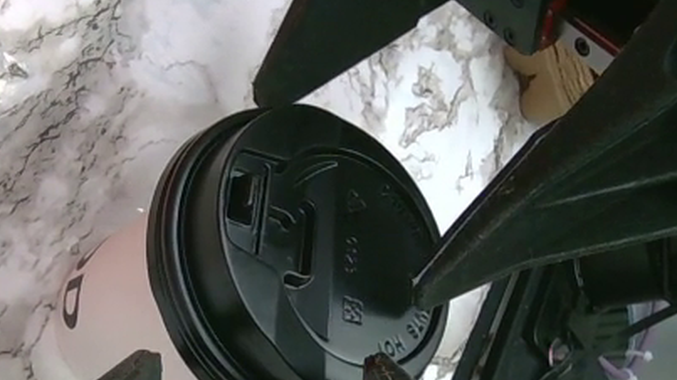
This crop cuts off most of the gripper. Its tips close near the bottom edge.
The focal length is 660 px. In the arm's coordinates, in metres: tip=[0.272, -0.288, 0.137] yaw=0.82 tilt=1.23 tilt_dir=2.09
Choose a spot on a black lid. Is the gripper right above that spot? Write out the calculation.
Black lid: pixel (293, 278)
Where the gripper would land: (260, 368)
Error right in the image ≈ 0.008 m
Error up in the image ≈ 0.022 m
Image right, in the arm's axes = (cos(yaw), sin(yaw)) = (cos(0.82), sin(0.82)) = (0.682, 0.731)
Image up, in the arm's axes = (-sin(yaw), cos(yaw)) = (-0.731, 0.682)
Move = error right × image right + error up × image up = 0.008 × (0.682, 0.731) + 0.022 × (-0.731, 0.682) = (-0.011, 0.021) m
Goal = tip + move = (0.272, -0.288) + (-0.011, 0.021) = (0.261, -0.267) m
Length of the move = √((-0.011)² + 0.021²) = 0.024 m
Lined up (within 0.02 m)? 0.024 ≥ 0.02, so no
